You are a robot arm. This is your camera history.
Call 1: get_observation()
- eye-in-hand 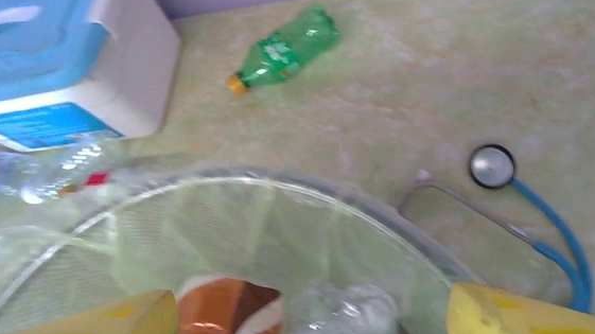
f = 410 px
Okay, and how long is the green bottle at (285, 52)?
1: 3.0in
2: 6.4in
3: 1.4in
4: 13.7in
2
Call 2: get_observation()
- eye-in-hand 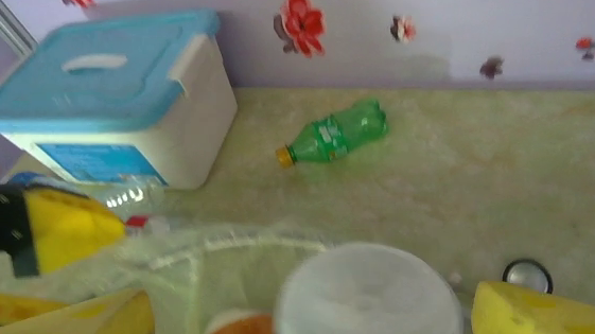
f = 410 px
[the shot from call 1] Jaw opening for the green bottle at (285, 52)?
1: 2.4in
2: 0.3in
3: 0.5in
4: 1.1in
1
